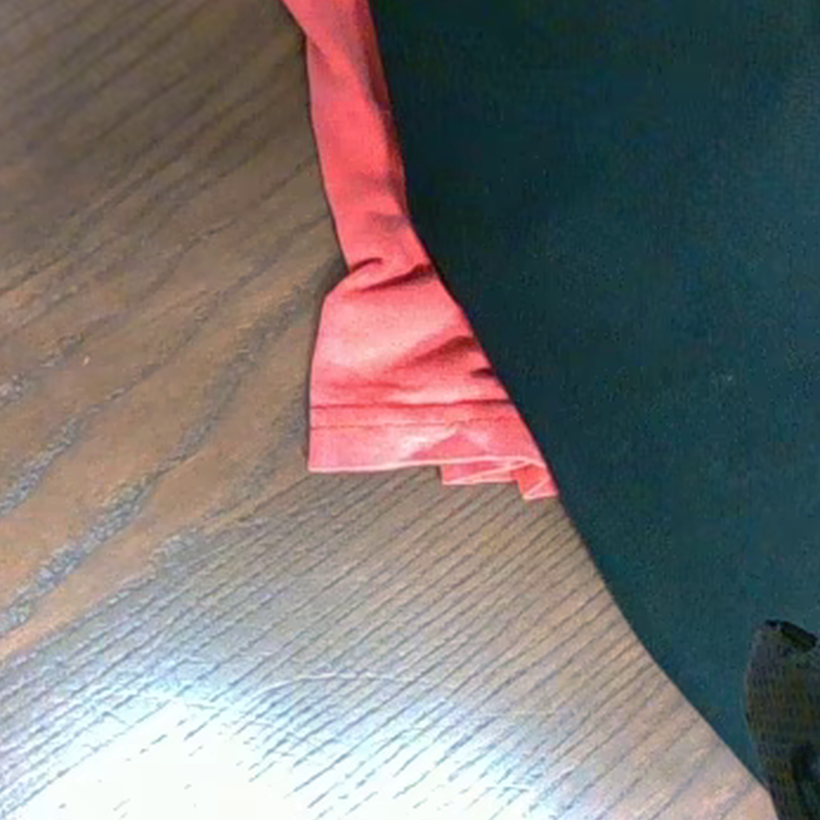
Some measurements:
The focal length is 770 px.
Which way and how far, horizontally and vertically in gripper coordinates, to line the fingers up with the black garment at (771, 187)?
right by 12.8 cm / up by 3.5 cm

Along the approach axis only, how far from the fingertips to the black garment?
17.6 cm

